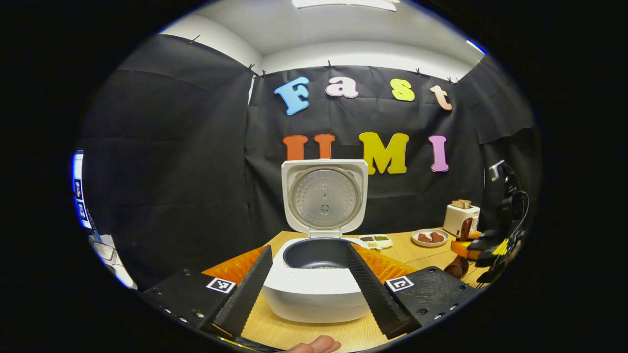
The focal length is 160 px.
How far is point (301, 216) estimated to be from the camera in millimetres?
444

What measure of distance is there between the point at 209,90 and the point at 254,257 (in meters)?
0.99

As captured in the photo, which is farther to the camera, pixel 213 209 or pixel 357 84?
pixel 357 84

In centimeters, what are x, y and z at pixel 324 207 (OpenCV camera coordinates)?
(3.3, 9.2, 43.4)

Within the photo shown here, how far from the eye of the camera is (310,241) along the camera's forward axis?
1.389ft

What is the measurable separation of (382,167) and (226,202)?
95.1 centimetres

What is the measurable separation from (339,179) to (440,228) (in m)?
0.76

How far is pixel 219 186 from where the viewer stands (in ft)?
2.51

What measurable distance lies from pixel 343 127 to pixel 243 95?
73.9 cm

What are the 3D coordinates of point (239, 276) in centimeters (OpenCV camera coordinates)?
(-5.1, 7.6, 7.9)

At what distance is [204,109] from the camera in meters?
0.62

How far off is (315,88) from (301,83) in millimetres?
129

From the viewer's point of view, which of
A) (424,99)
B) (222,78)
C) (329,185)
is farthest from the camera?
(424,99)

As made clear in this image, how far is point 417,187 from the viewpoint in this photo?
83.3 cm

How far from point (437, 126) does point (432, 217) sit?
718 mm

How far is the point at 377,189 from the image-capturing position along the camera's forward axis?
0.89m

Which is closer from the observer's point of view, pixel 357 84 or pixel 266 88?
pixel 357 84

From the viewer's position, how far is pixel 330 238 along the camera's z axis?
0.43m

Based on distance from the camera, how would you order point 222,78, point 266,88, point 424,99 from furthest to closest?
point 266,88 → point 424,99 → point 222,78

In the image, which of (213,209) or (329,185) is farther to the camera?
(213,209)

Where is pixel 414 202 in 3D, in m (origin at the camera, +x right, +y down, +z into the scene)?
(0.647, 0.171, 0.837)

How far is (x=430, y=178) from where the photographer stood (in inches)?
31.95

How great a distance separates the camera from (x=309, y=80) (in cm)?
92.7
